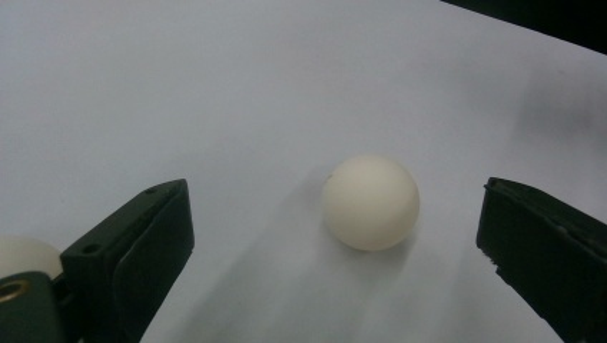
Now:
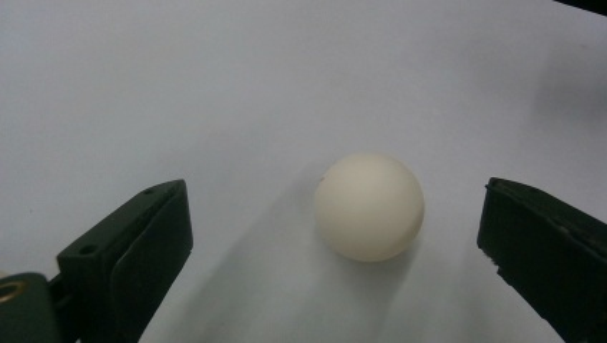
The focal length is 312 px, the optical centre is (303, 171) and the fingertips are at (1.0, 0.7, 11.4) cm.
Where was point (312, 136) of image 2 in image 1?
[317, 143]
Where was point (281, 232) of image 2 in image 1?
[290, 229]
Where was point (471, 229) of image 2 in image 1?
[468, 230]
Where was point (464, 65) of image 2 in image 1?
[455, 84]
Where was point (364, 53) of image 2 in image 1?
[364, 71]
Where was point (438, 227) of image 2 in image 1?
[435, 228]
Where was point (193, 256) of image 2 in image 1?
[201, 255]
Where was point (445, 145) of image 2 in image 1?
[440, 153]
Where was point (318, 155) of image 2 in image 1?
[323, 159]
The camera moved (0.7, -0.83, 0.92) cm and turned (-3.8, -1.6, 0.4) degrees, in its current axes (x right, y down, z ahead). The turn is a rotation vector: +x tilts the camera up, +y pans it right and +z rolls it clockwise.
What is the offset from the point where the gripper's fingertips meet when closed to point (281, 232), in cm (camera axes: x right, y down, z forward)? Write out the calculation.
In image 1: (290, 229)
Lens distortion: small
Without the rotation = (290, 229) rotated by (3.8, 1.6, -0.4) degrees = (299, 208)
Shift in y = 208 - 232 = -24 px
Pixels from centre = 208 - 171 = 37 px
Depth = (focal length × move down - pixels from centre × move ahead) / shift = (312 × (-0.83) - 37 × 0.92) / (-24) = (-258.96 - 34.04) / (-24) = -293 / (-24) = 12.2 cm
Right of the camera = (x - centre x) × depth / focal length = (281 - 303) × 12.2 / 312 = -0.9 cm
Down from the camera = (y - centre y) × depth / focal length = (232 - 171) × 12.2 / 312 = 2.4 cm
Offset = (right, down, depth) - fingertips = (-0.9, 2.4, 12.2) - (1.0, 0.7, 11.4) = (-1.9, 1.7, 0.8) cm
Between the fingers? no
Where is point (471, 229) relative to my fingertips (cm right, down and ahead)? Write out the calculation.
In image 1: (468, 230)
Lens distortion: small
Without the rotation = (468, 230) rotated by (3.8, 1.6, -0.4) degrees = (478, 208)
Shift in y = 208 - 229 = -21 px
Pixels from centre = 208 - 171 = 37 px
Depth = (focal length × move down - pixels from centre × move ahead) / shift = (312 × (-0.83) - 37 × 0.92) / (-21) = (-258.96 - 34.04) / (-21) = -293 / (-21) = 14.0 cm
Right of the camera = (x - centre x) × depth / focal length = (471 - 303) × 14.0 / 312 = 7.5 cm
Down from the camera = (y - centre y) × depth / focal length = (229 - 171) × 14.0 / 312 = 2.6 cm
Offset = (right, down, depth) - fingertips = (7.5, 2.6, 14.0) - (1.0, 0.7, 11.4) = (6.5, 1.9, 2.6) cm
Between the fingers? no
